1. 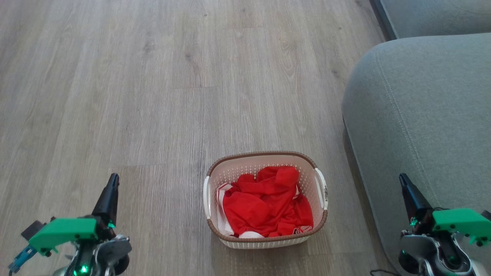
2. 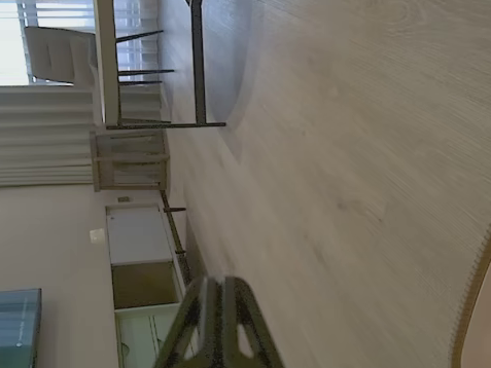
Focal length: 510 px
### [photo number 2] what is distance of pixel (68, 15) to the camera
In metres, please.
I'd say 3.99 meters.

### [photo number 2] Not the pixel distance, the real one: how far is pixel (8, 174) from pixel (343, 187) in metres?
About 3.84 meters, straight-line.

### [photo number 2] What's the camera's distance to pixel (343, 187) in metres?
Approximately 1.08 meters.

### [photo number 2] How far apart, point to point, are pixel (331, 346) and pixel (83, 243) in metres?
Somewhere around 2.90 meters.

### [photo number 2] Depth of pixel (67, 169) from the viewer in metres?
Maybe 4.32 meters.

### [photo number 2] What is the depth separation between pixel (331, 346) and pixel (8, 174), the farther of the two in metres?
Around 3.05 meters deeper.

